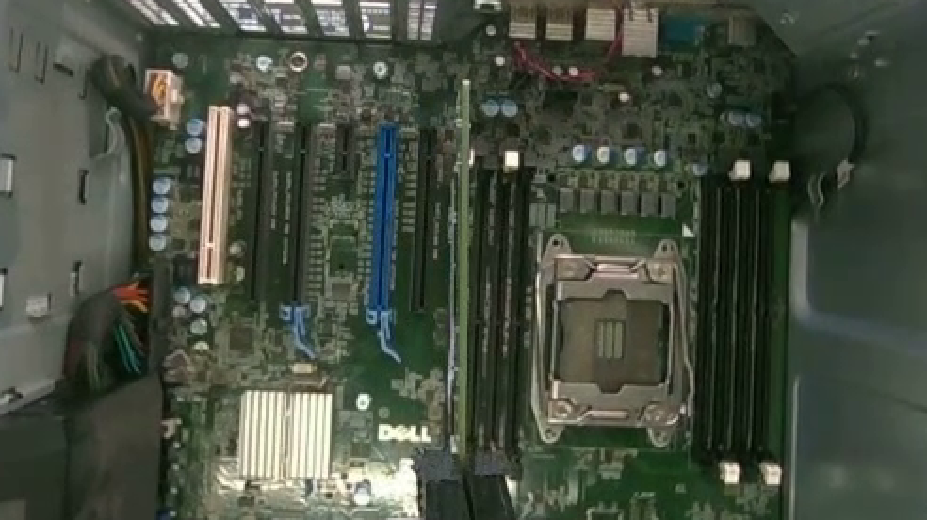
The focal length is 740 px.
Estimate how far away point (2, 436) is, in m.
0.230
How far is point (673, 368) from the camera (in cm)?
37.0
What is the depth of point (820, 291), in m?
0.357
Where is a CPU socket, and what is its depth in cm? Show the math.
Pixel: (611, 358)
Edge pixels: (608, 425), (614, 257)
Size in the image = sqrt((614 - 608)^2 + (425 - 257)^2) = 168 px
Actual size: about 8.3 cm
Depth = focal length * actual size / size in the image = 740 * 8.3 / 168 = 36.6 cm
